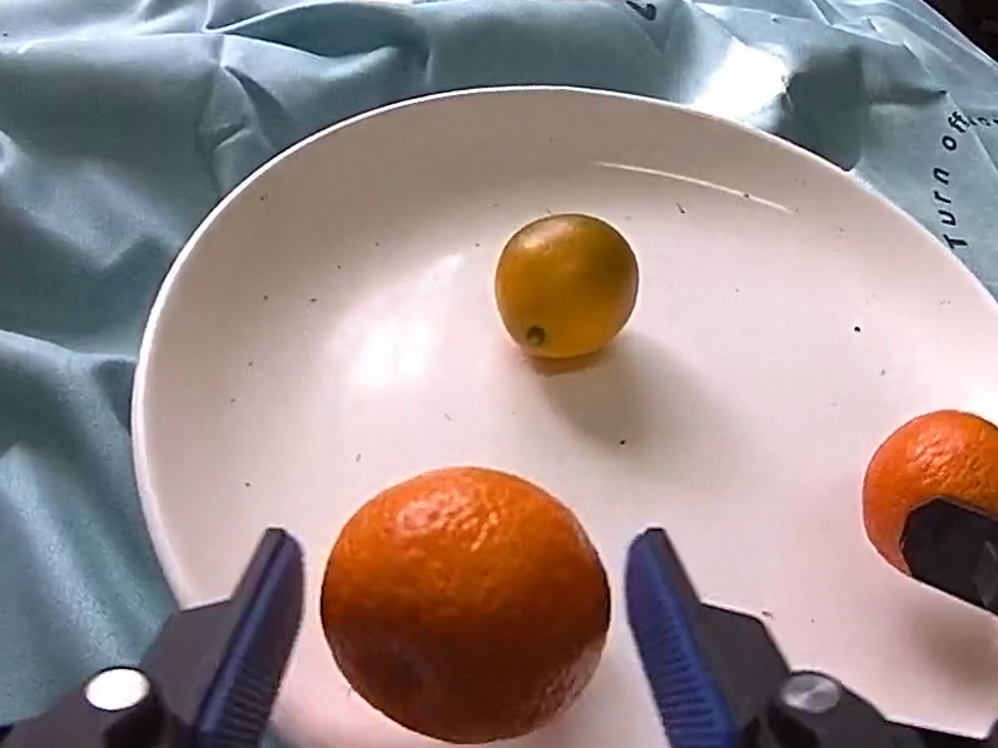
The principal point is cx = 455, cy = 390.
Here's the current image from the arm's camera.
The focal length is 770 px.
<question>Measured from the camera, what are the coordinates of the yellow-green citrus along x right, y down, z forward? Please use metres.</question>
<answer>0.027, -0.015, 0.194</answer>
